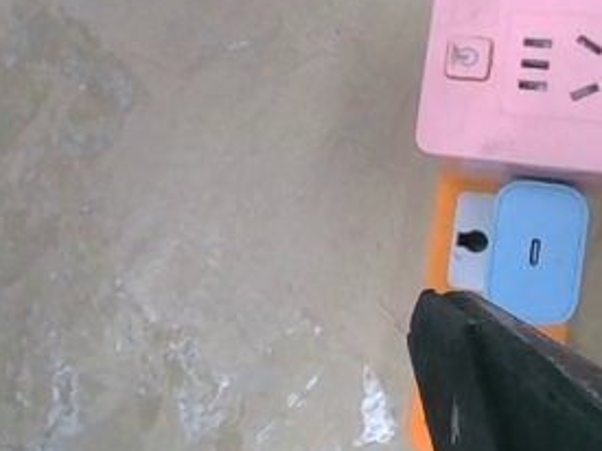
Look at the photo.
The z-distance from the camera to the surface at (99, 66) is 41.2cm.
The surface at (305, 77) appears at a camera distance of 38.9cm.
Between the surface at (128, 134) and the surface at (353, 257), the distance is 11.3cm.
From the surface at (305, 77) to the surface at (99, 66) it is 9.5cm.
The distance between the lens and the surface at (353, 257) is 38.2cm.
